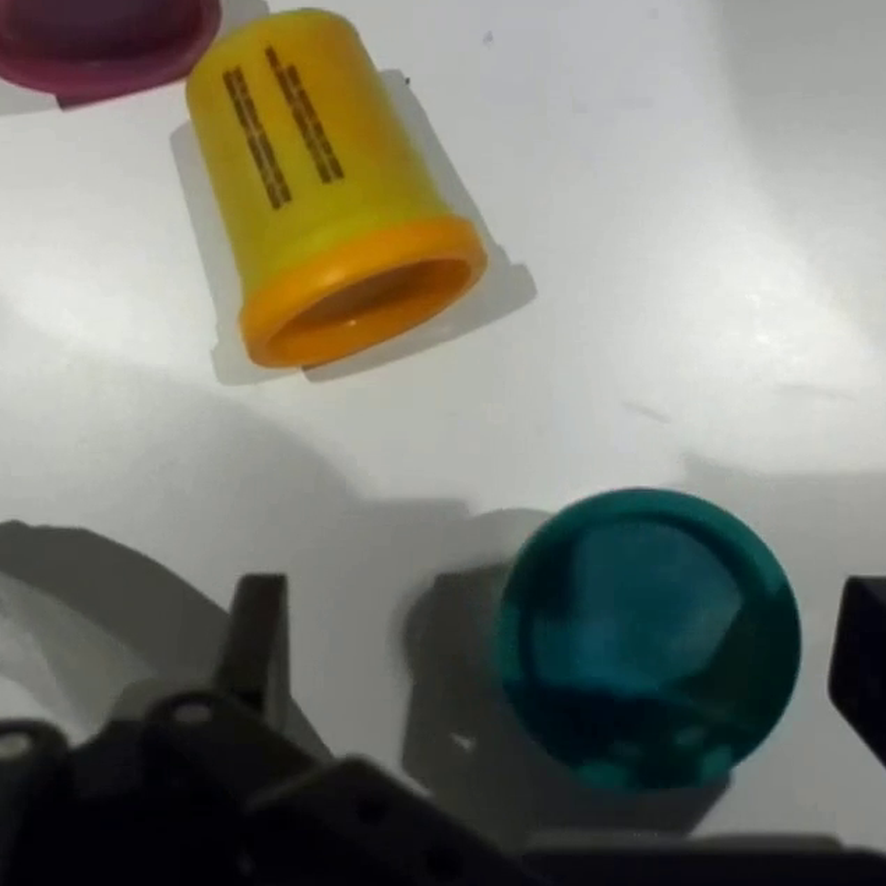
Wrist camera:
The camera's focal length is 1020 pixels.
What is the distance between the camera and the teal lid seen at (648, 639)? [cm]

Approx. 17.7 centimetres.

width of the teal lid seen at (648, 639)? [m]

Approx. 0.052 metres.

